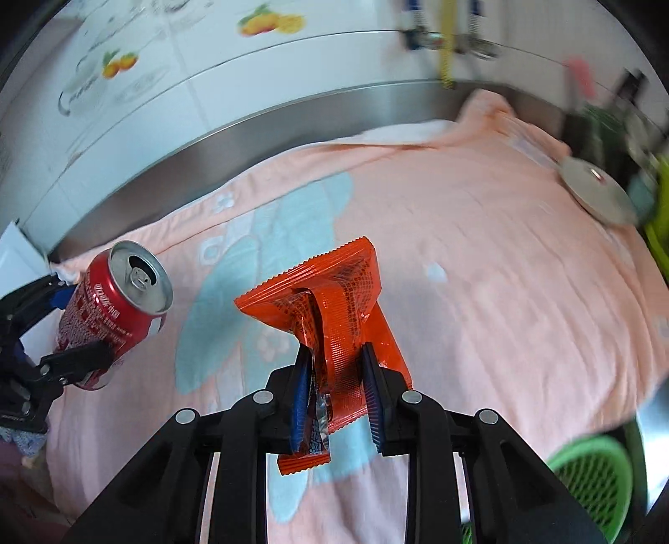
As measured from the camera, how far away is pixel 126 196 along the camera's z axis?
317 millimetres

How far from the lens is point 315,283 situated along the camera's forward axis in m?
0.111

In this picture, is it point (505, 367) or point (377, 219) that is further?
point (377, 219)

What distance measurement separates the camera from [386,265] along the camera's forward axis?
0.245 metres

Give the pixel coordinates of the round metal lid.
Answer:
[598, 195]

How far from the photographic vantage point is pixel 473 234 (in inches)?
9.73

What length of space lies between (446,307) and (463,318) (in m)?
0.019

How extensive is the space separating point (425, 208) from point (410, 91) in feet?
0.835

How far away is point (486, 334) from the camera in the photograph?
7.28 inches

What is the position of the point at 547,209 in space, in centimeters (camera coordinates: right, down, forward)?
(29.0, -10.2, 24.9)

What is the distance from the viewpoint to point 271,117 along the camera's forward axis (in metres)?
0.325

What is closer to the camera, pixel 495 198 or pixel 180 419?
pixel 180 419

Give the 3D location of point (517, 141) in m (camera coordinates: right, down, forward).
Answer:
(0.373, -0.291, 0.362)

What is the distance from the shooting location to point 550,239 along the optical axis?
0.728 ft

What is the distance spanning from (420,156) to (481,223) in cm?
16.4

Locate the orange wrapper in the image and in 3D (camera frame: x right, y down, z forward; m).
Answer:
[330, 310], at (-0.001, 0.010, 0.105)

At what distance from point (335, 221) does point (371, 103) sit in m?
0.240

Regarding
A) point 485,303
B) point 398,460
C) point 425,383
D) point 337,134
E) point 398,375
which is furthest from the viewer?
point 337,134

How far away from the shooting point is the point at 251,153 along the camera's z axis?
0.356 metres
